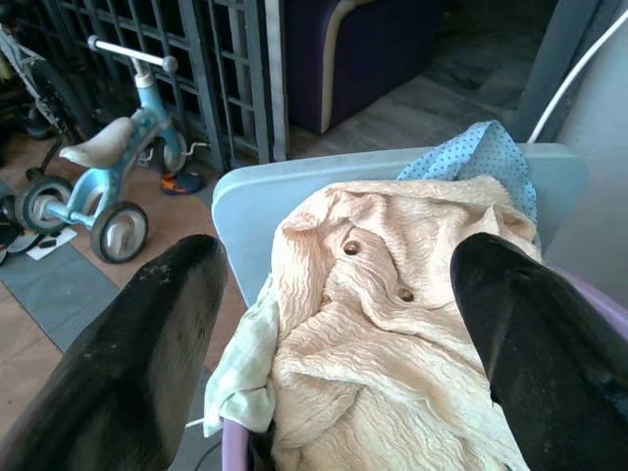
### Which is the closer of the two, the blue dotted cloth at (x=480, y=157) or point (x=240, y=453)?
Point (x=240, y=453).

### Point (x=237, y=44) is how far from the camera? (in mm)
1077 mm.

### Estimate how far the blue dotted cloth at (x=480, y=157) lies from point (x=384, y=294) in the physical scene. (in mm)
162 mm.

